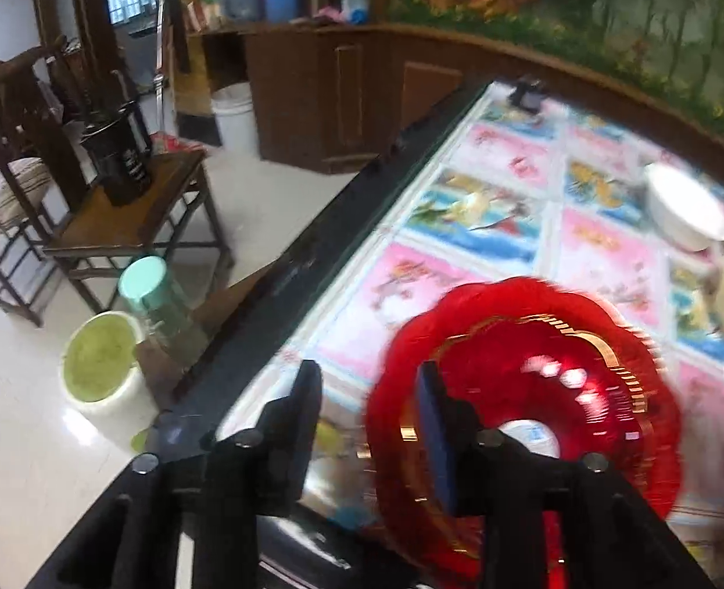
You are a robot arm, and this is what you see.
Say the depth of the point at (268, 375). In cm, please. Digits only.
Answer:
22.4
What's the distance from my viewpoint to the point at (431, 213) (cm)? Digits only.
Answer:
33.3
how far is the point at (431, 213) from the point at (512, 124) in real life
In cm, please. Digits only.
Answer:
28.9
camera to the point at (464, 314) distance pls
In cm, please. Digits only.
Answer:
20.8
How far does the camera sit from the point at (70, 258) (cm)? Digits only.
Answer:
75.9
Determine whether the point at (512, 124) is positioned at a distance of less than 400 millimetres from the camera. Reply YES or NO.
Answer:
NO
